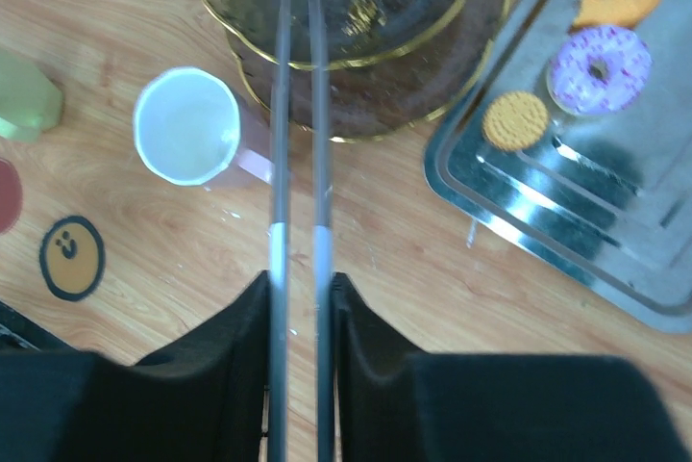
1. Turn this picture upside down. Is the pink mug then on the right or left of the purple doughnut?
right
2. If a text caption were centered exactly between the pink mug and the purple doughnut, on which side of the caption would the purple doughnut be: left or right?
right
